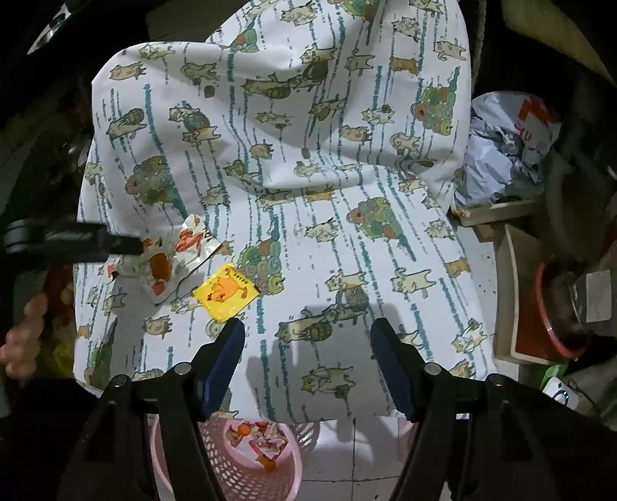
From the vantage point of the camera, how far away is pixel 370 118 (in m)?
0.281

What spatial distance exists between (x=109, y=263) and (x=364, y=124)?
0.437m

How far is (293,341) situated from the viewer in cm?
21.2

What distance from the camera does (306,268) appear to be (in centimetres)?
25.9

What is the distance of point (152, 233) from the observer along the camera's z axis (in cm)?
30.2

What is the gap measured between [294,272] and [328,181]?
0.134 m

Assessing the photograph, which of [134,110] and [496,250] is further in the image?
[496,250]

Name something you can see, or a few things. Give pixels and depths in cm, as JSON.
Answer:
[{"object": "cat-print cloth", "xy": [308, 173], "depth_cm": 29.8}]

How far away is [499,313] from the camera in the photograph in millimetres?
353

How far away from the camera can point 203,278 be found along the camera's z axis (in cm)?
26.0

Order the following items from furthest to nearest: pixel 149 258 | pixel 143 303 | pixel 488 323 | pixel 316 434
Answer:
pixel 316 434, pixel 488 323, pixel 149 258, pixel 143 303

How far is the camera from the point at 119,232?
28.5 centimetres

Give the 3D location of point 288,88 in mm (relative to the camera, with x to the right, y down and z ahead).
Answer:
(-21, -180, 202)

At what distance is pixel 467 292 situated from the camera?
0.222 metres

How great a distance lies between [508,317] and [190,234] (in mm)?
540

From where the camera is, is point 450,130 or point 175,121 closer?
point 175,121

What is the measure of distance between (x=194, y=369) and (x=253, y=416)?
13.7 centimetres

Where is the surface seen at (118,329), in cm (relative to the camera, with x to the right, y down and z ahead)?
(-24.3, 8.9, 22.1)
